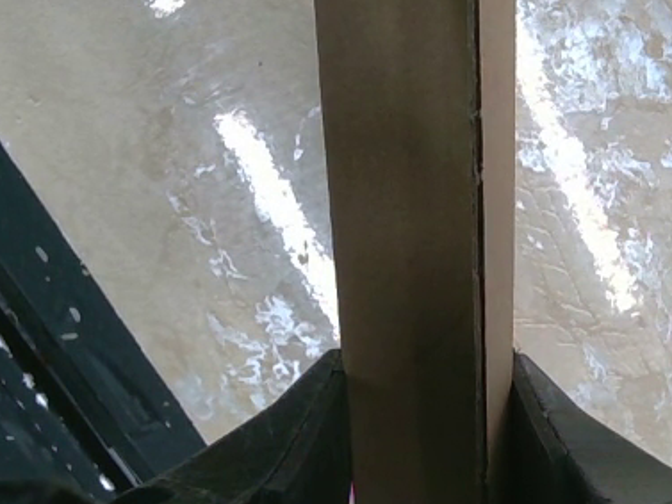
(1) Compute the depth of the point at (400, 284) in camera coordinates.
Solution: Relative to the camera, the point at (400, 284) sits at a depth of 11.7 centimetres.
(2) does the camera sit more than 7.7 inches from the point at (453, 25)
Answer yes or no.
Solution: no
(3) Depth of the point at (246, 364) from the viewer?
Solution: The point at (246, 364) is at a depth of 27.1 centimetres.
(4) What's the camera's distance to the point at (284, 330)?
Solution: Measured from the camera, the point at (284, 330) is 26.6 centimetres away.
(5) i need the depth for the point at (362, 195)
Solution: Looking through the camera, the point at (362, 195) is about 11.6 centimetres away.
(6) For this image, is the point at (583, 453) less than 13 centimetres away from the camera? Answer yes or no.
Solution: yes
